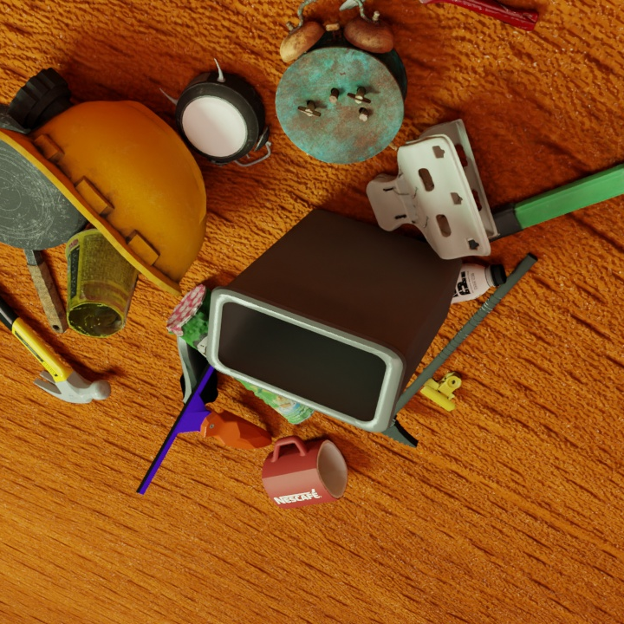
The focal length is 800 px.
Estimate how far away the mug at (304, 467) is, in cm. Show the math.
Edges: (261, 471), (347, 471)
Actual size across the view ≈ 12.5 cm
Size in pixels = 347 − 261 = 86 px
Distance = focal length × actual size / size in pixels = 800 × 12.5 / 86 = 116.3 cm
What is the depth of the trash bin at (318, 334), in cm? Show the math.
Edges: (213, 290), (415, 371)
Actual size across the view ≈ 22.0 cm
Size in pixels = √((415 − 213)² + (371 − 290)²) = 218 px
Distance = focal length × actual size / size in pixels = 800 × 22.0 / 218 = 80.7 cm
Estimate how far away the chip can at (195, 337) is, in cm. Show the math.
Edges: (186, 294), (298, 424)
Actual size across the view ≈ 22.2 cm
Size in pixels = √((298 − 186)² + (424 − 294)²) = 172 px
Distance = focal length × actual size / size in pixels = 800 × 22.2 / 172 = 103.3 cm
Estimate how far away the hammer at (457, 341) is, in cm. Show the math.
Edges: (529, 254), (405, 445)
Actual size across the view ≈ 27.5 cm
Size in pixels = √((529 − 405)² + (445 − 254)²) = 228 px
Distance = focal length × actual size / size in pixels = 800 × 27.5 / 228 = 96.5 cm
